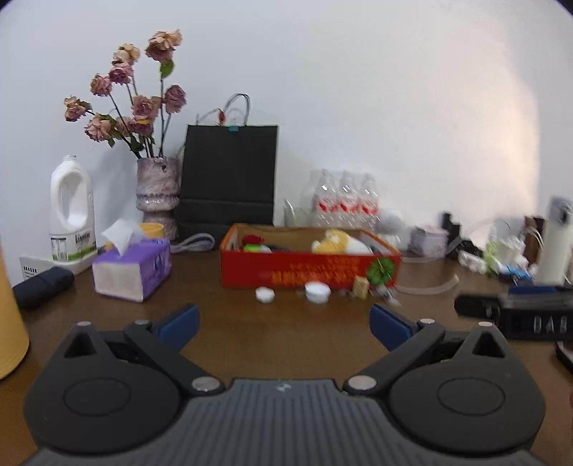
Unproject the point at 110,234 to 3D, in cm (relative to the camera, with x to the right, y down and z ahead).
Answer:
(-27.7, -0.8, 35.9)

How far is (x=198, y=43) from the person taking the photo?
66.5 cm

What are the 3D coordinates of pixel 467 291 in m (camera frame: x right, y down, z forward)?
(0.409, 0.114, 0.491)

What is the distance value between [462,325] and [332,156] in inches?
23.14

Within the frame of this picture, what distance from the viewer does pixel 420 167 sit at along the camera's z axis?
0.774m

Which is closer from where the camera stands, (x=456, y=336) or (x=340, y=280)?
(x=456, y=336)

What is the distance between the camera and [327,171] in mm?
757

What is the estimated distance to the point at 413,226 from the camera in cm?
81.9

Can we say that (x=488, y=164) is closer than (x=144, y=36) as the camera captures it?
No

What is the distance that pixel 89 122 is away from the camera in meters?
0.494

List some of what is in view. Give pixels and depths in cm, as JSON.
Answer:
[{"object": "yellow-and-white plush toy", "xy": [338, 242], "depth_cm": 58.0}, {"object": "larger white cap", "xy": [317, 291], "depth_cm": 44.3}, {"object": "mahjong tile", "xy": [361, 286], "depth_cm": 45.4}, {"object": "red cardboard box", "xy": [308, 270], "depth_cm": 46.5}, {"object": "small white cap", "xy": [264, 294], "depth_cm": 42.8}]

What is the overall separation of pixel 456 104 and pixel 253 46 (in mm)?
724

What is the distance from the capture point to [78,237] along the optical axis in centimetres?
43.0

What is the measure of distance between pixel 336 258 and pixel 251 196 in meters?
0.312

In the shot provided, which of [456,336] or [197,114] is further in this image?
[197,114]

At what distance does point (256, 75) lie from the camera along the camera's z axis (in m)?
0.703

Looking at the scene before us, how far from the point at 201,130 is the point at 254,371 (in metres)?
0.608

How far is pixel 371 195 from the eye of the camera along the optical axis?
0.756 meters
